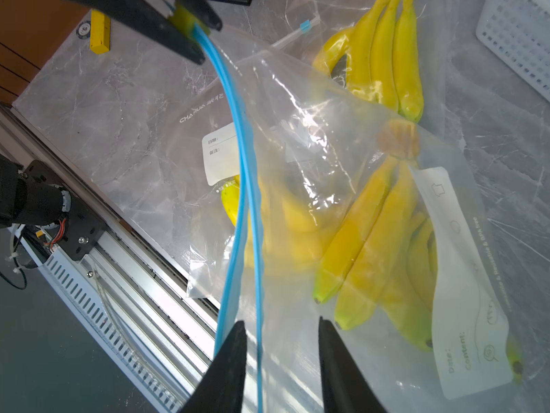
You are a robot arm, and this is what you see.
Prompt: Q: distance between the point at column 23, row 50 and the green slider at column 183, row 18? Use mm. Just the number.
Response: 683

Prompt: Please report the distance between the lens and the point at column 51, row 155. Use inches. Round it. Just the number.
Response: 17

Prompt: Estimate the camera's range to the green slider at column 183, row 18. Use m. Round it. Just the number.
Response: 0.08

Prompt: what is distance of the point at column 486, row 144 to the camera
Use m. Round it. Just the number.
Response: 0.31

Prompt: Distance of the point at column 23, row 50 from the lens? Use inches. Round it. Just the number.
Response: 19

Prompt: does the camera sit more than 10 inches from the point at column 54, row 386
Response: yes

